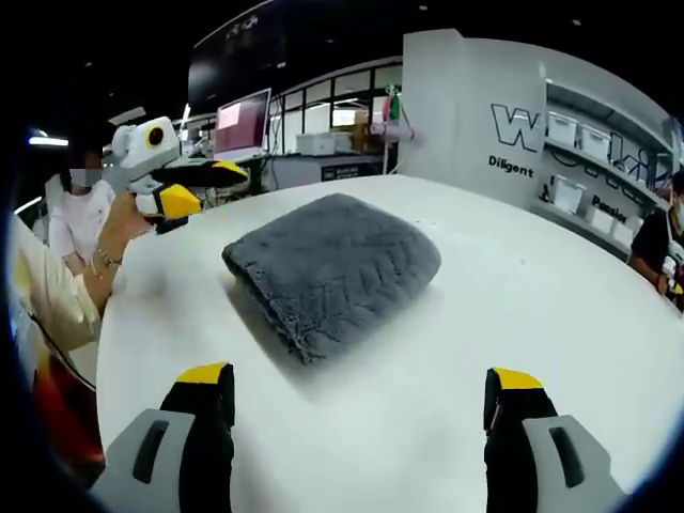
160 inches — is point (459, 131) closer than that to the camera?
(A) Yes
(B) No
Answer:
A
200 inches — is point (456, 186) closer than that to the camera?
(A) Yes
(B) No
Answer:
A
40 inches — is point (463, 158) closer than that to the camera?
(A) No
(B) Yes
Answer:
A
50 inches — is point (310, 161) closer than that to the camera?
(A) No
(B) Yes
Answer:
A
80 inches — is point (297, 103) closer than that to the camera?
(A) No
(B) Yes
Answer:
A
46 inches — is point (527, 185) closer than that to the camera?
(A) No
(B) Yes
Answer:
A
